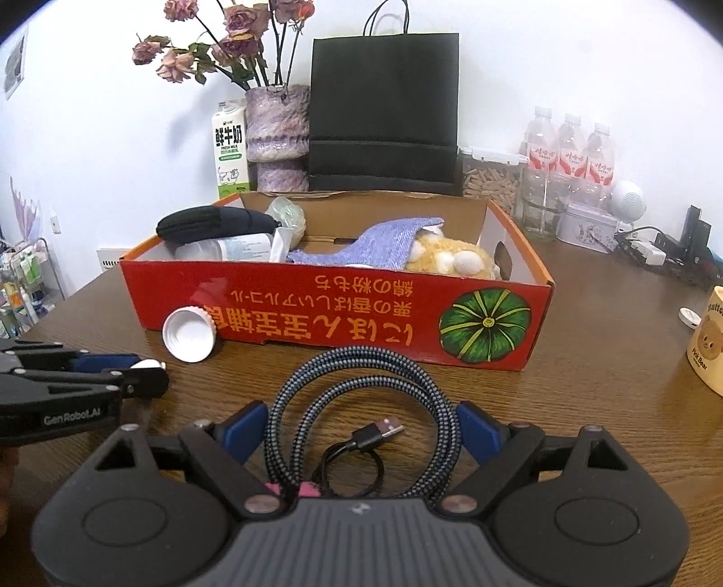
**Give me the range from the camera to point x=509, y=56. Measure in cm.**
Close to 42.0 centimeters.

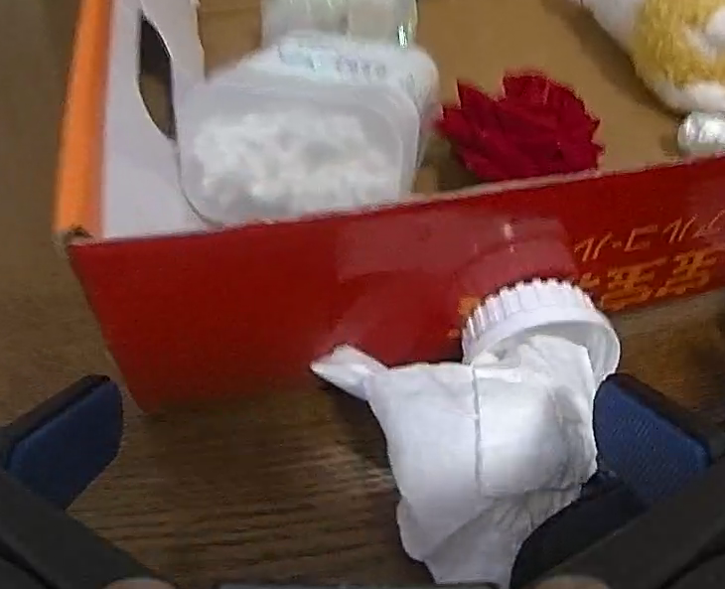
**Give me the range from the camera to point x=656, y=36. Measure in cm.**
Close to 26.5 centimeters.

